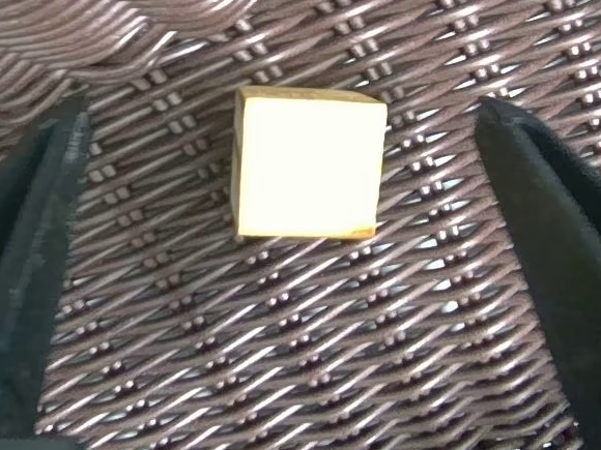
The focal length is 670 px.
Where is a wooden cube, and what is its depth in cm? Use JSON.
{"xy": [307, 169], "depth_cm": 12.3}
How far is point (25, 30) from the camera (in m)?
0.10
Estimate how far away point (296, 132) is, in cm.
12.1
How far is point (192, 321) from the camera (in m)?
0.16
